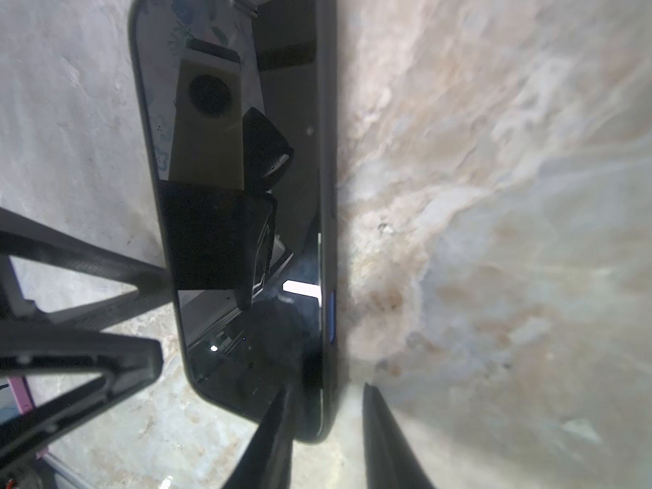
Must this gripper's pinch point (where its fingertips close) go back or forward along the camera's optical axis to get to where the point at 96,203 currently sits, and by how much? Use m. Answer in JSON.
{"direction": "forward", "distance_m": 0.048}

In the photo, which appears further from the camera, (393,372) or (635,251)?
(393,372)

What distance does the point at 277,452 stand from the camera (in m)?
0.066

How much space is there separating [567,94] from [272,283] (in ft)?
0.304

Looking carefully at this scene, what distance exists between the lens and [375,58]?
7.6 centimetres

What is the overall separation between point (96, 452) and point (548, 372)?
30.7 cm

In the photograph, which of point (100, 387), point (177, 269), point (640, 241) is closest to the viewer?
point (640, 241)

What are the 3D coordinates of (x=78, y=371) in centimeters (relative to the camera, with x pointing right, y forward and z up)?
(-7.3, 8.1, -3.5)

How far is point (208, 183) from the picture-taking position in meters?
0.096

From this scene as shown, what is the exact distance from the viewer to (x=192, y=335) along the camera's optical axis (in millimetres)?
117

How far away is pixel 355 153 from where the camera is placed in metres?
0.084

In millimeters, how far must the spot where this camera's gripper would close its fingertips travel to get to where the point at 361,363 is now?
18

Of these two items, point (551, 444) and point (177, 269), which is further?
point (177, 269)

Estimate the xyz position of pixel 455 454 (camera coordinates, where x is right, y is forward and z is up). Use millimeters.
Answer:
(44, 93, -67)

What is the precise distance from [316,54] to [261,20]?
19 millimetres

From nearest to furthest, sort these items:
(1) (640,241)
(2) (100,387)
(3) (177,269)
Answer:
(1) (640,241) < (2) (100,387) < (3) (177,269)

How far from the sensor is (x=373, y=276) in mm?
91

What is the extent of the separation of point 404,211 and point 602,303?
0.173 ft

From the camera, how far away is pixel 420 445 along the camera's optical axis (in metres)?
0.097

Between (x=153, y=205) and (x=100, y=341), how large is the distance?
6.3cm

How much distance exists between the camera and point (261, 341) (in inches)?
4.09

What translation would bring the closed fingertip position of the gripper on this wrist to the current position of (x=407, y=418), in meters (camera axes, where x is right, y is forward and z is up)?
(0.030, 0.003, -0.007)

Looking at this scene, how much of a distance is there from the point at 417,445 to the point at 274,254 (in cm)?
8.2

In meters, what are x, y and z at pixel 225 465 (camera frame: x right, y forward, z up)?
(-0.054, 0.149, -0.112)

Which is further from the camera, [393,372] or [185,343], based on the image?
[185,343]

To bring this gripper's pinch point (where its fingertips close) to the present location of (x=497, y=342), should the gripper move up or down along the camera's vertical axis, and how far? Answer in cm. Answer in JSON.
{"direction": "up", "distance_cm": 2.4}

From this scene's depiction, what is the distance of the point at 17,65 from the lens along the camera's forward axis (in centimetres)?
14.4
